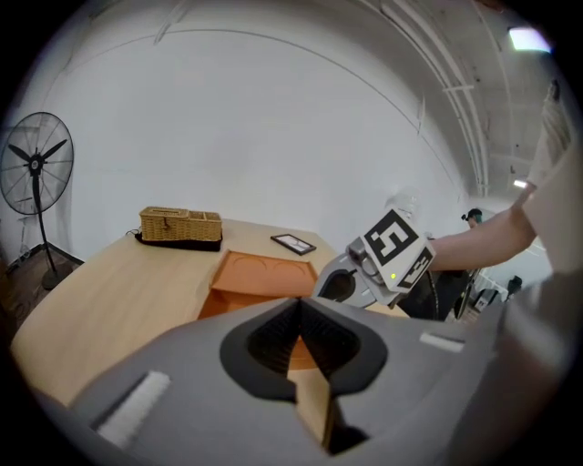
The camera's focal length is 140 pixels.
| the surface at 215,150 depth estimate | 676 mm. |
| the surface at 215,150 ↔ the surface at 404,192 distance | 1534 mm. |
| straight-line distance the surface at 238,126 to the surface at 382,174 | 1194 mm. |
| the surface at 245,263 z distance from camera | 327 mm. |
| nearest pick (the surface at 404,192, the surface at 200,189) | The surface at 200,189. |
